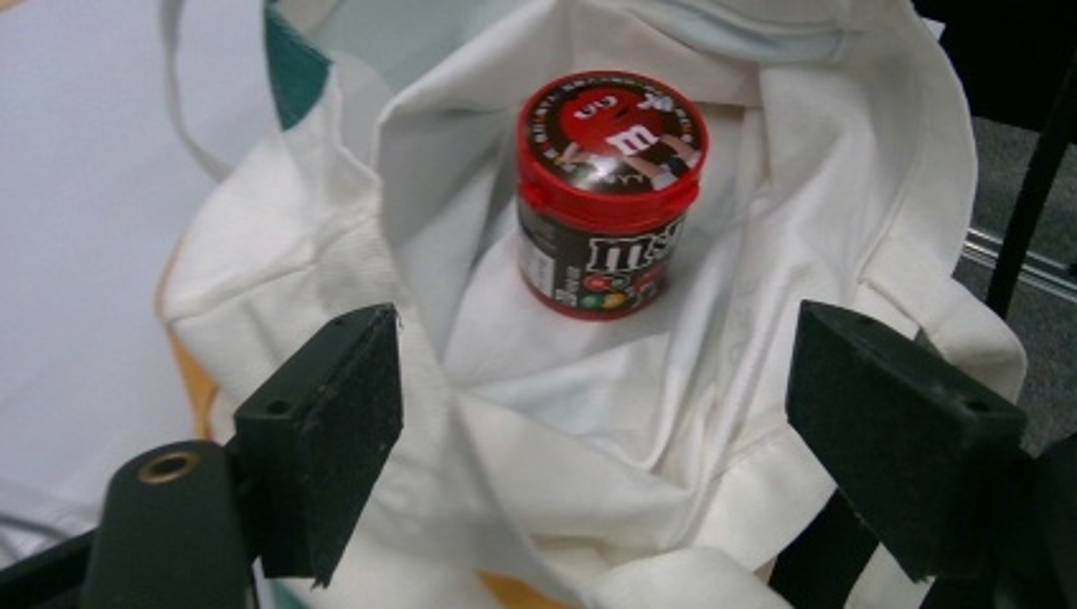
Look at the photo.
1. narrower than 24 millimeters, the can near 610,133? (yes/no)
No.
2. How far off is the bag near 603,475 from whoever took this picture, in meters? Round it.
0.14 meters.
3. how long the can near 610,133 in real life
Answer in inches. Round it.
4 inches.
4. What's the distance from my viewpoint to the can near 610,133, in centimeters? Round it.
18 centimeters.
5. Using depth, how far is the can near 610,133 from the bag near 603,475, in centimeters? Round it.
11 centimeters.
